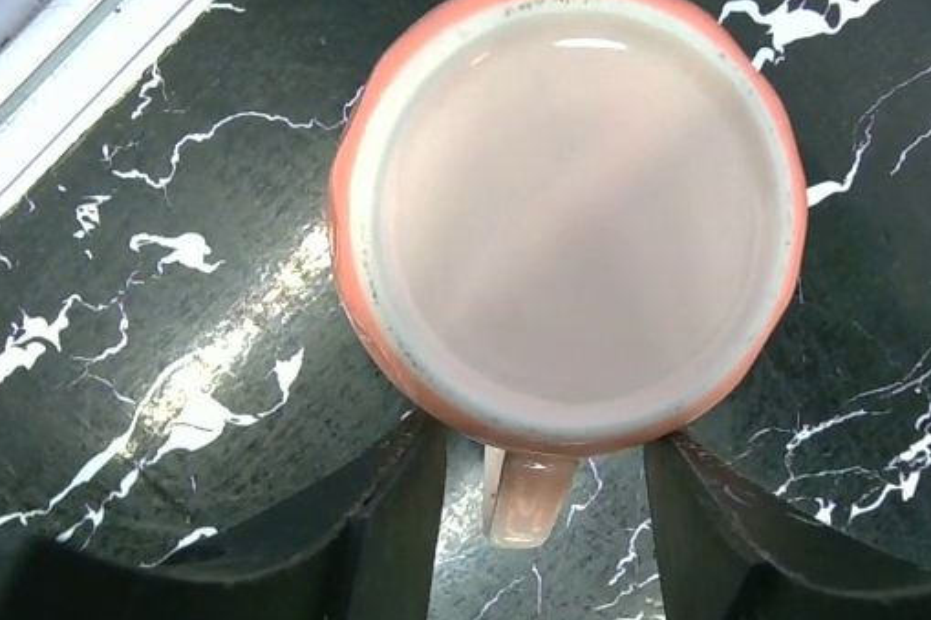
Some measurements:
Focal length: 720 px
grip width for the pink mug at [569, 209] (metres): 0.077
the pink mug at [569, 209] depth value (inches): 4.5
